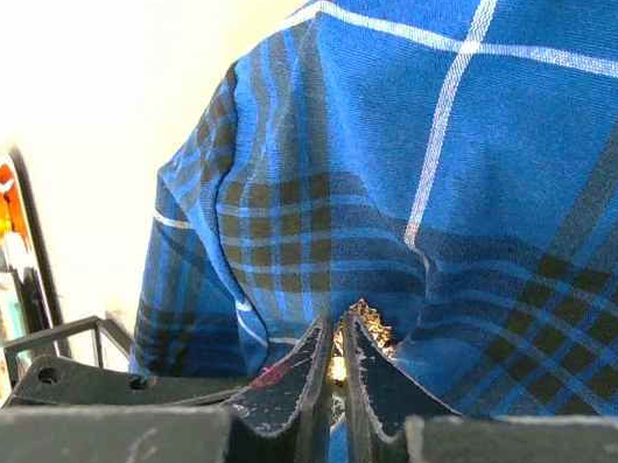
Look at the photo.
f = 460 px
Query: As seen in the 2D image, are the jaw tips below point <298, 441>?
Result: No
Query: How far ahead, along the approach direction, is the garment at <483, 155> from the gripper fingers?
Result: 0.5 cm
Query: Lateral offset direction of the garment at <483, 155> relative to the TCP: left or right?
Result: Right
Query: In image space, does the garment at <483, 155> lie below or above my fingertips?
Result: Above
